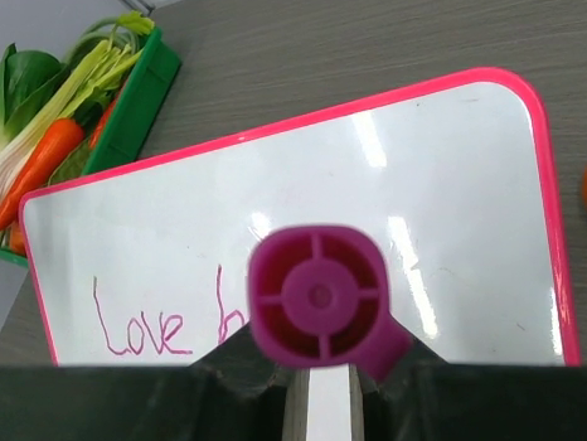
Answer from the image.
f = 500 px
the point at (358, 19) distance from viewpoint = 22 inches.
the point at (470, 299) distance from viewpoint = 8 inches.
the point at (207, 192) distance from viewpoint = 12 inches.
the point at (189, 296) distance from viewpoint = 13 inches.
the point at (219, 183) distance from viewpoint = 11 inches.
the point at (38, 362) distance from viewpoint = 26 inches.
